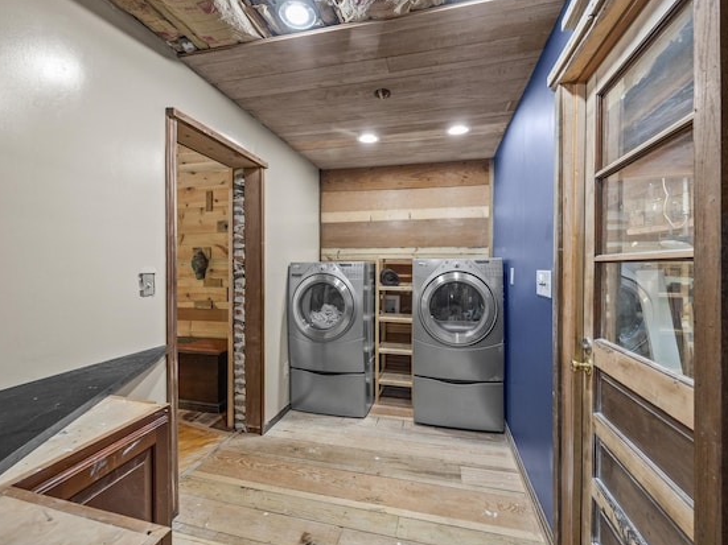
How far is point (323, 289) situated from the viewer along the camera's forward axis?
3.00 meters

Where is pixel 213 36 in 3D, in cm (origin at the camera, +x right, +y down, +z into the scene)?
(-69, -107, 150)

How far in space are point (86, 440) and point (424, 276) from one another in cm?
222

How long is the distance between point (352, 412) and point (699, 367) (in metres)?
2.51

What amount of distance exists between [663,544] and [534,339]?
3.24 feet

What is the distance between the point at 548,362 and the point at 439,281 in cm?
116

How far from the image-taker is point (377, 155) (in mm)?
3111

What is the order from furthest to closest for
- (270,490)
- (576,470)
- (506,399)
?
1. (506,399)
2. (270,490)
3. (576,470)

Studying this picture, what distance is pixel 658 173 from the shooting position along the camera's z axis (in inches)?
37.1

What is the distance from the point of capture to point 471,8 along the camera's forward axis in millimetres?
1351

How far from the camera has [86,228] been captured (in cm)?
123

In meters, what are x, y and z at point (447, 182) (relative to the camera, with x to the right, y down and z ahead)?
(0.82, -0.90, 3.35)

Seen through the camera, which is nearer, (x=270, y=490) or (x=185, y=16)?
(x=185, y=16)

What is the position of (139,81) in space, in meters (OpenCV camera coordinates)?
(-1.00, -0.85, 1.46)

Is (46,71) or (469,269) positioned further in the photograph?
(469,269)

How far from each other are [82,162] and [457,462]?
8.44 ft

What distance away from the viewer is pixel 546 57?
156cm

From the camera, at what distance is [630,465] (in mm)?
1003

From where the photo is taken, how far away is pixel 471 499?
187 centimetres

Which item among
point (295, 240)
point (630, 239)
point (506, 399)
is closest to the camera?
point (630, 239)

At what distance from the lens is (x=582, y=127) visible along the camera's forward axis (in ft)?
4.27

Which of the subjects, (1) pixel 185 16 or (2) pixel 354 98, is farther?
(2) pixel 354 98

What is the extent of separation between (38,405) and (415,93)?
7.15 feet
